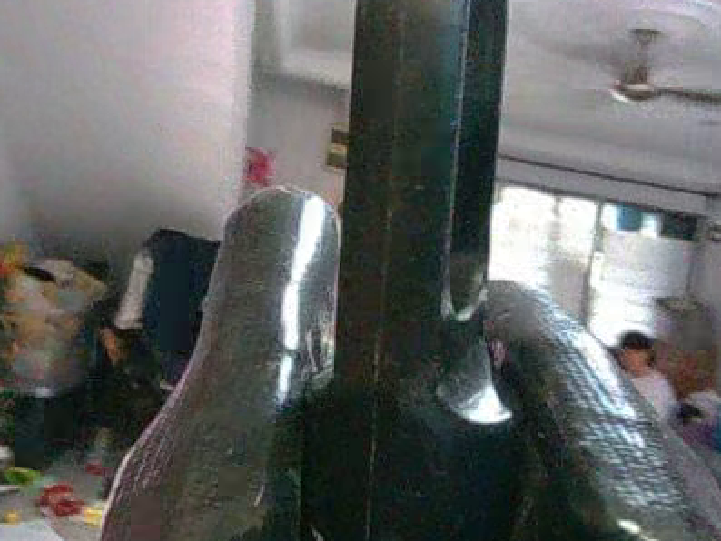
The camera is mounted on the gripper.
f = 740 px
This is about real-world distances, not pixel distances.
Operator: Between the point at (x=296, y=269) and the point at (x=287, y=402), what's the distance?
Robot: 1.9 cm.
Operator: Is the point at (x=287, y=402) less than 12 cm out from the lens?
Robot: Yep.
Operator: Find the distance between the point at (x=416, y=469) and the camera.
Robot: 6.3 cm.
